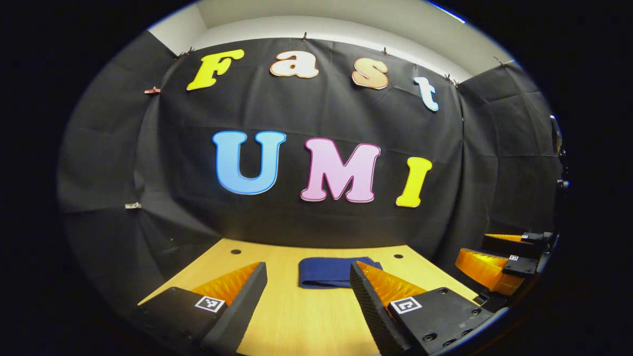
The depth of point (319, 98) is 637 mm.
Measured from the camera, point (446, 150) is 716 mm away.
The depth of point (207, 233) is 720 mm.
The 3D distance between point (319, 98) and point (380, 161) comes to 401 mm.
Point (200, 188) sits 633 mm from the camera.
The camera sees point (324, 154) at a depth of 675 mm.
